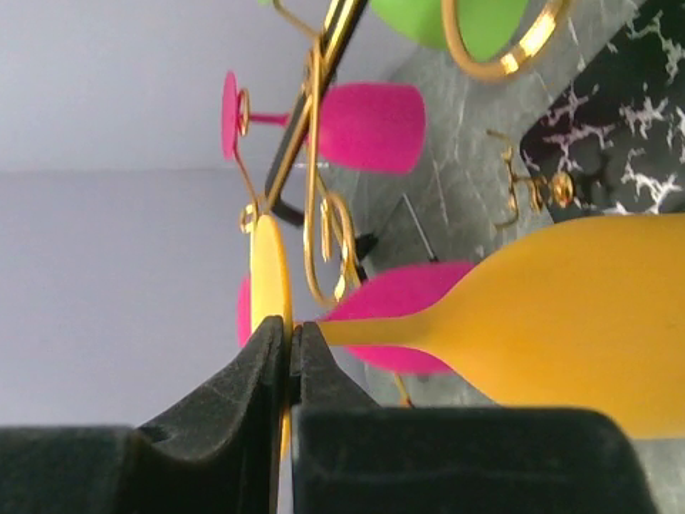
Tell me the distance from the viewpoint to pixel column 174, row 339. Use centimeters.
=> 80.7
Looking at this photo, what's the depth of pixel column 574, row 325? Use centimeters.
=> 16.9
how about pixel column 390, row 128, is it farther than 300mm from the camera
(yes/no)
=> Yes.
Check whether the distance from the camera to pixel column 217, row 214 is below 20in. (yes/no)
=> No.
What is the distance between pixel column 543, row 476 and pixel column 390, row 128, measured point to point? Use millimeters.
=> 468
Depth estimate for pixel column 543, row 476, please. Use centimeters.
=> 3.3
